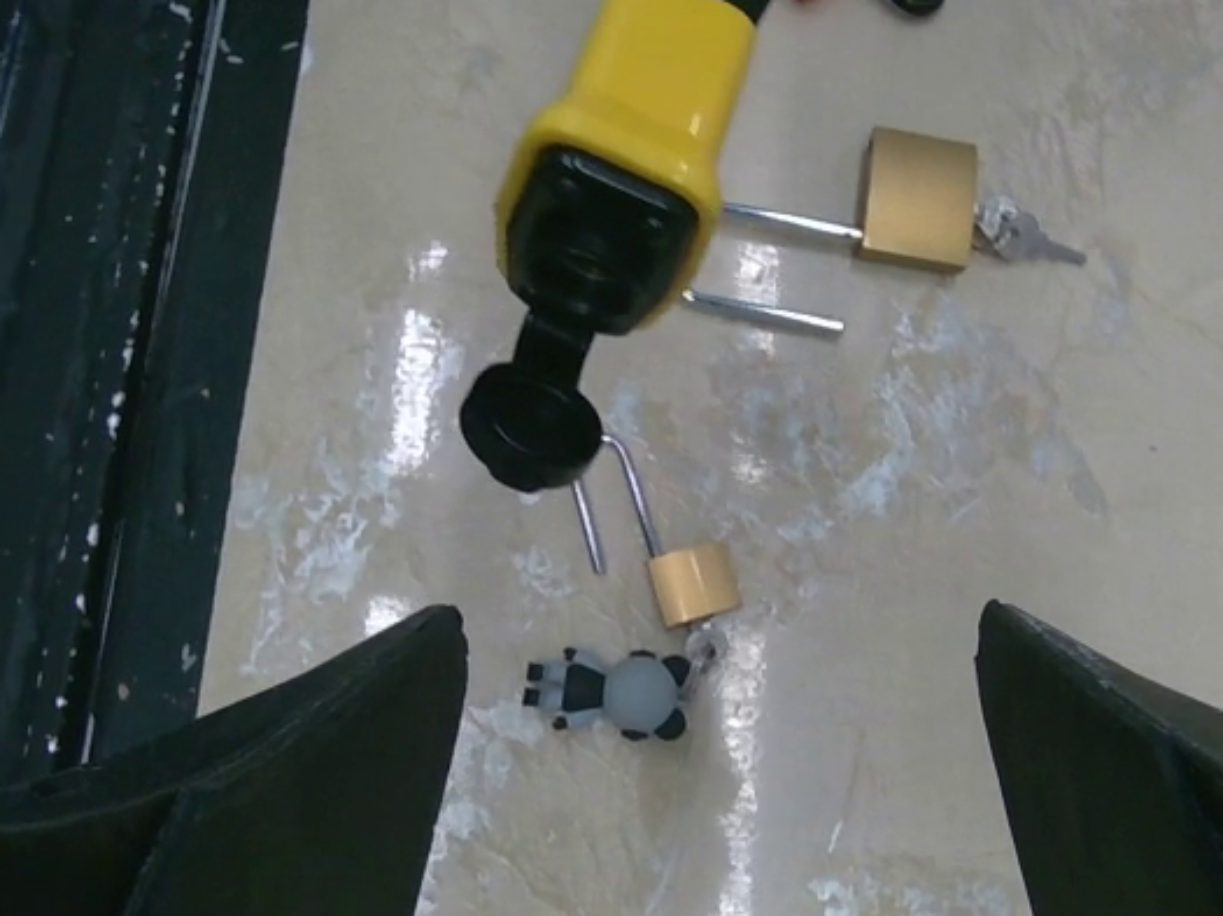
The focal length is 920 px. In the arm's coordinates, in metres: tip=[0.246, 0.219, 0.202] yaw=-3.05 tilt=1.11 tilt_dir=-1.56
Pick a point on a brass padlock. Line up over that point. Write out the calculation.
Brass padlock: pixel (693, 581)
Spot straight below the gripper: (653, 679)
Gap right in the picture ≈ 0.014 m
Gap up in the picture ≈ 0.035 m
Picture right, in the arm's axes = (cos(yaw), sin(yaw)) = (cos(-3.05), sin(-3.05)) = (-0.996, -0.091)
Picture up, in the arm's axes = (-sin(yaw), cos(yaw)) = (0.091, -0.996)
Move = gap right × picture right + gap up × picture up = 0.014 × (-0.996, -0.091) + 0.035 × (0.091, -0.996) = (-0.011, -0.036) m
New position = tip + move = (0.246, 0.219) + (-0.011, -0.036) = (0.235, 0.183) m
Length of the move = √((-0.011)² + (-0.036)²) = 0.038 m
Lined up before moving (within 0.02 m)? 0.038 ≥ 0.02, so no
